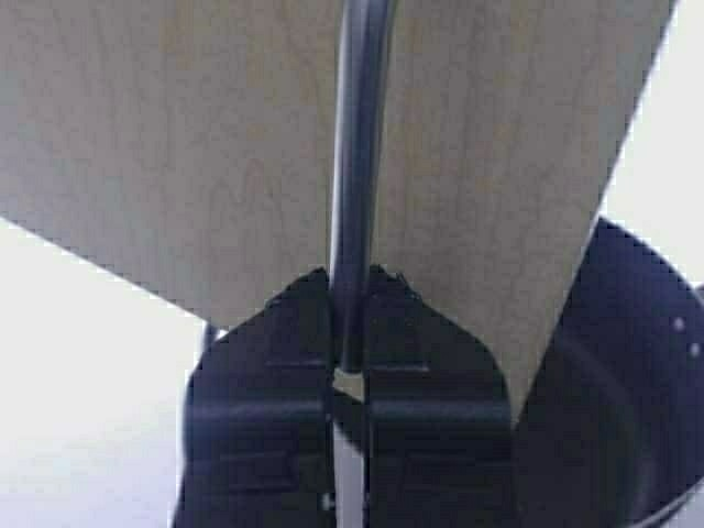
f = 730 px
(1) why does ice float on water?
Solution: ice is less dense than liquid water, so it floats.
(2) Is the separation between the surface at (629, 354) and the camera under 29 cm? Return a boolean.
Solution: False
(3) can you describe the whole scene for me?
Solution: a pale wood-grain panel takes up much of the view, with a silvery metal bar running down in front of it to a pair of dark gripper fingers. a dark, curved object with a few shiny dots sits off to the right. the rest of the background is mostly bright white and a bit blurry.
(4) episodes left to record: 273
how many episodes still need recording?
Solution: 273 episodes
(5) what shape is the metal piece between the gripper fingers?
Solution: a long, rounded bar
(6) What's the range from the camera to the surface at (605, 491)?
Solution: About 46.3 cm
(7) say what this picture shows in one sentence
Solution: a dark two-fingered gripper is closed around or lined up with a metal bar in front of a light wood-grain panel.
